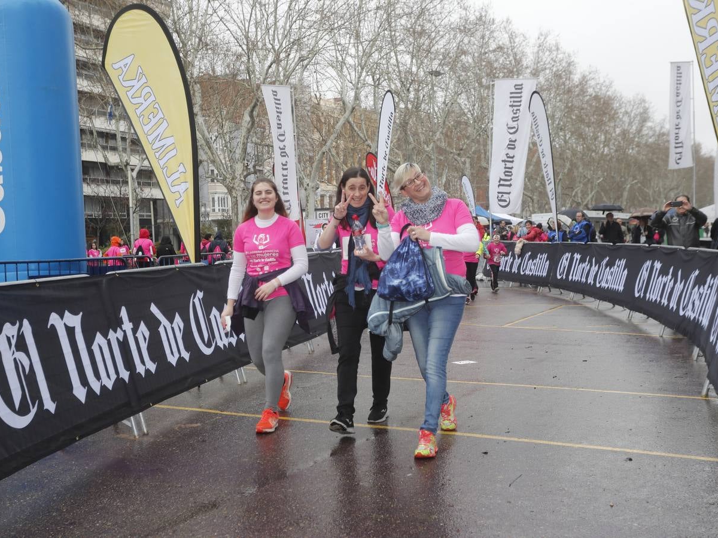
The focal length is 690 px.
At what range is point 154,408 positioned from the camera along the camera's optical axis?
6.27 meters

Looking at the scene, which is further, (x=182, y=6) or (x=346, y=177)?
(x=182, y=6)

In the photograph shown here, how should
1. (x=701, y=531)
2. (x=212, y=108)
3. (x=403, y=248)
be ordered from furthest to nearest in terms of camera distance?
(x=212, y=108)
(x=403, y=248)
(x=701, y=531)

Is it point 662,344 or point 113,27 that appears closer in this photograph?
point 113,27

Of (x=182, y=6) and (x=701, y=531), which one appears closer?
(x=701, y=531)

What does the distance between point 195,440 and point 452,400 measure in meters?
1.99

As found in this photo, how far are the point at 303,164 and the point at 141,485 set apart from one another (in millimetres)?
40349

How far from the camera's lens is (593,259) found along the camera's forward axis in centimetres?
1529

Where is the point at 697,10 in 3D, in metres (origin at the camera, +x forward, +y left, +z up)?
(6.52, -3.15, 2.41)

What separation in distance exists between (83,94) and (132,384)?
123 ft

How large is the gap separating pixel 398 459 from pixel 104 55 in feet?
19.2

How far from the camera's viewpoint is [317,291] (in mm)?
9498

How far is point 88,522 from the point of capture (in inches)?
148

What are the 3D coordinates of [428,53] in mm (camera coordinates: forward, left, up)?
(38624, -3873, 11996)

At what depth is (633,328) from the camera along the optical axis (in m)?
10.9

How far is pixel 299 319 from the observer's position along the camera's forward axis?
5.32m

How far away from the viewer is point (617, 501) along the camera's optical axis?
3817 millimetres

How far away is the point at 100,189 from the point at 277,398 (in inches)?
2277

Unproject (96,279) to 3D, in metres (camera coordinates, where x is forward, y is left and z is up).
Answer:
(5.08, 1.94, -0.08)

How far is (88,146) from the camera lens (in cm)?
6434

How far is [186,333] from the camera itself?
626cm

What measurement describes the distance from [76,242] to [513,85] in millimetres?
11649

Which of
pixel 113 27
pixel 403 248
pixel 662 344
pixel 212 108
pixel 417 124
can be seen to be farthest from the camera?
pixel 417 124
